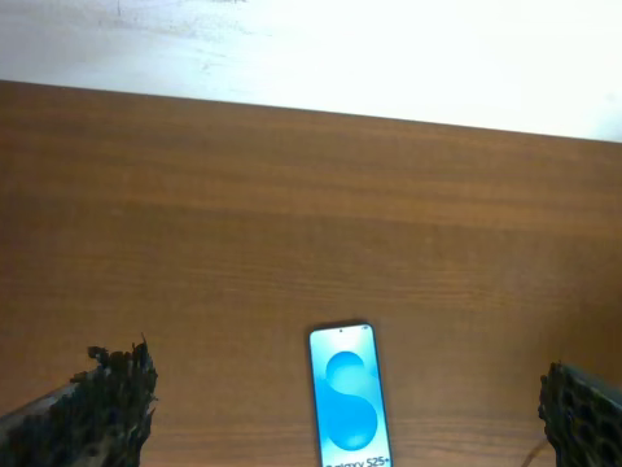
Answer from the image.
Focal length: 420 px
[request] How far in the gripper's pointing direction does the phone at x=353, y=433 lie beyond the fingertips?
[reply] roughly 0.24 m
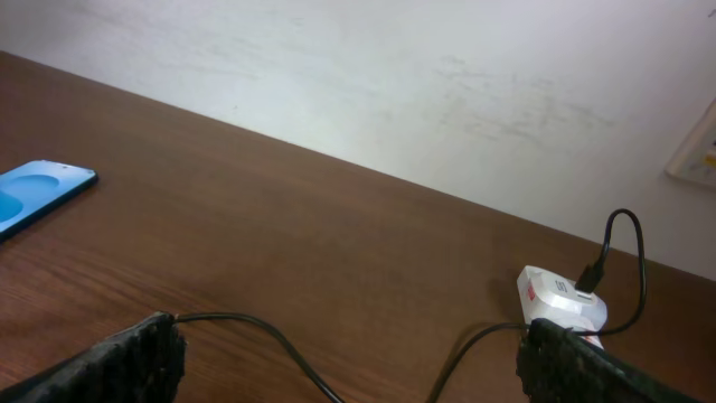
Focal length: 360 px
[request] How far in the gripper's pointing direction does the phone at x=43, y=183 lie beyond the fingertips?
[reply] roughly 0.28 m
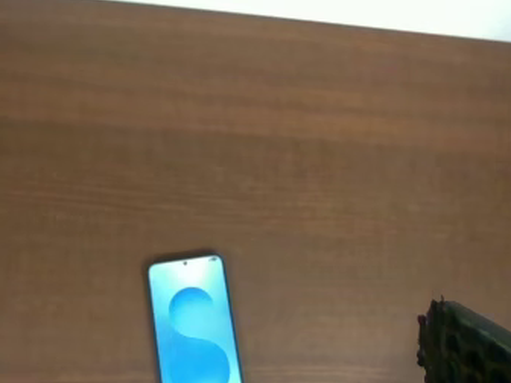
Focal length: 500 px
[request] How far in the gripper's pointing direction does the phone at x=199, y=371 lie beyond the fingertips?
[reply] roughly 0.25 m
